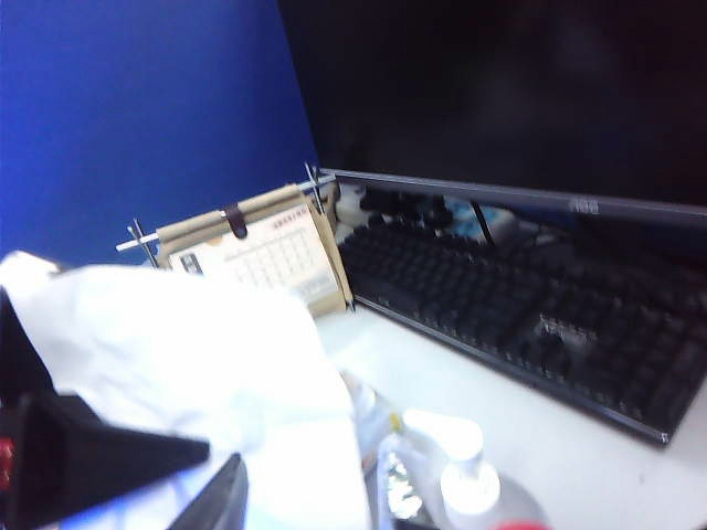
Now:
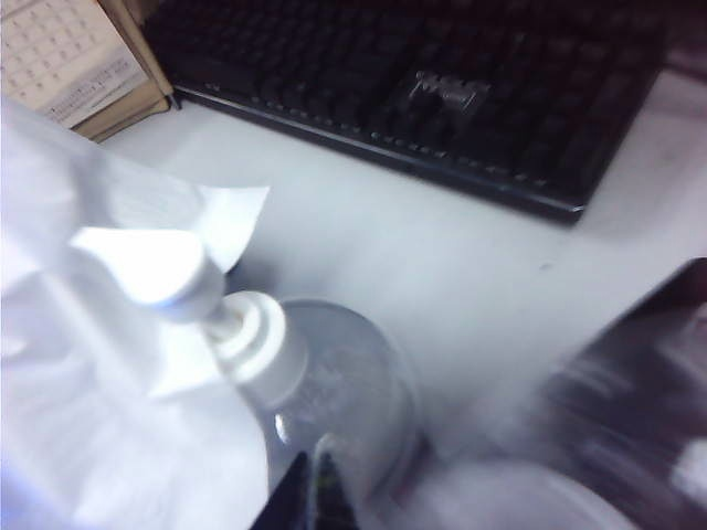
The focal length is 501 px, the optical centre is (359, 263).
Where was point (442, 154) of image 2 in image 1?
[561, 378]
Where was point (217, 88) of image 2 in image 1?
[386, 302]
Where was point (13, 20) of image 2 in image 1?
[267, 247]
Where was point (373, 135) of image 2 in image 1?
[507, 355]
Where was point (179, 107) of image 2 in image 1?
[353, 310]
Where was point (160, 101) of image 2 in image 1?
[341, 304]
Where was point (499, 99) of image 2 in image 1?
[605, 347]
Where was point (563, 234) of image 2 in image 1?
[655, 456]
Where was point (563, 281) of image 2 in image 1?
[657, 491]
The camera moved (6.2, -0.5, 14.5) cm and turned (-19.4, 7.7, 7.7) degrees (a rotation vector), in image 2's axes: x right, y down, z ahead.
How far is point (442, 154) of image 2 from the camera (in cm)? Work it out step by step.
Same point in image 1: (561, 378)
Lens distortion: small
Without the rotation = (561, 378) rotated by (19.4, -7.7, -7.7) degrees = (486, 183)
Shift in x = 486 - 442 = 44 px
Pixels from centre = 486 - 359 = 127 px
Depth = (focal length · move right - pixels from centre · move ahead) / shift = (501 · 6.2 - 127 · 14.5) / 44 = (3106.2 - 1841.5) / 44 = 1264.7 / 44 = 28.7 cm
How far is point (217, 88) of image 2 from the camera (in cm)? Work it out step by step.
Same point in image 1: (386, 302)
Lens distortion: small
Without the rotation = (386, 302) rotated by (19.4, -7.7, -7.7) degrees = (311, 130)
Shift in x = 311 - 217 = 94 px
Pixels from centre = 311 - 359 = -48 px
Depth = (focal length · move right - pixels from centre · move ahead) / shift = (501 · 6.2 - (-48) · 14.5) / 94 = (3106.2 - (-696)) / 94 = 3802.2 / 94 = 40.4 cm
